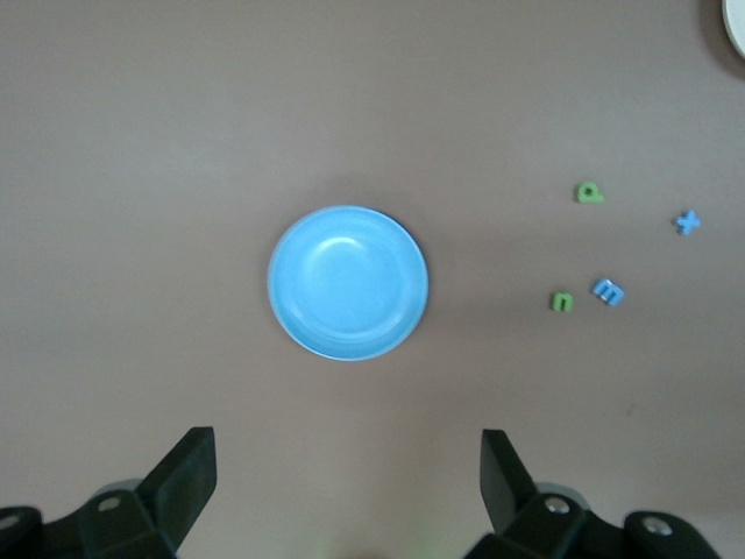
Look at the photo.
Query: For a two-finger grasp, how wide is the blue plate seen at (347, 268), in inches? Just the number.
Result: 7.9
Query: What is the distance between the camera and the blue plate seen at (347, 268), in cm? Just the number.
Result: 58.7
